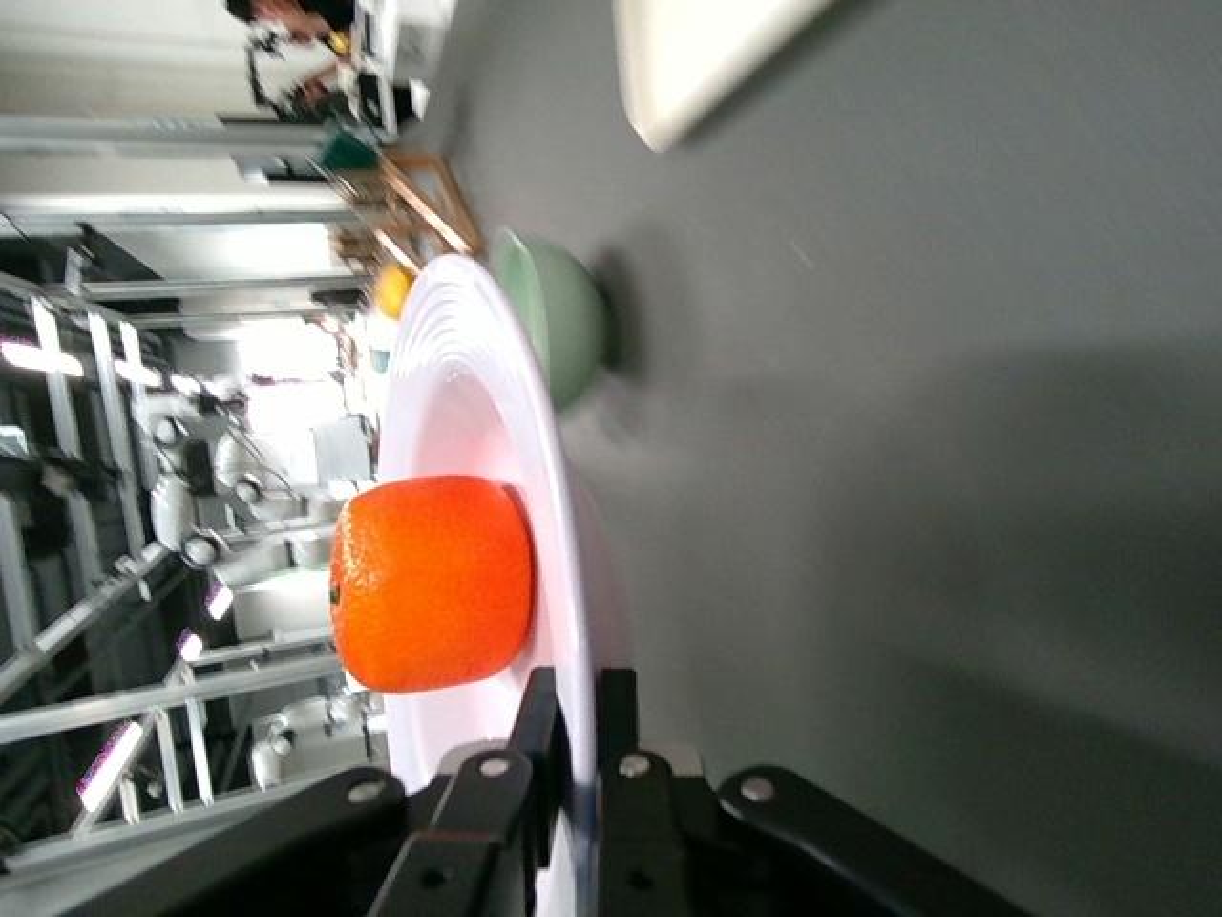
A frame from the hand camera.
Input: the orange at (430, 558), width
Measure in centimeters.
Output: ~5.6 cm
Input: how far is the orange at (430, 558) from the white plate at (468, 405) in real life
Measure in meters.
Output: ~0.057 m
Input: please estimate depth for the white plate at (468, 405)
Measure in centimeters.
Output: ~23.7 cm
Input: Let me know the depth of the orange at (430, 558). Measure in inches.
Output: ~7.9 in
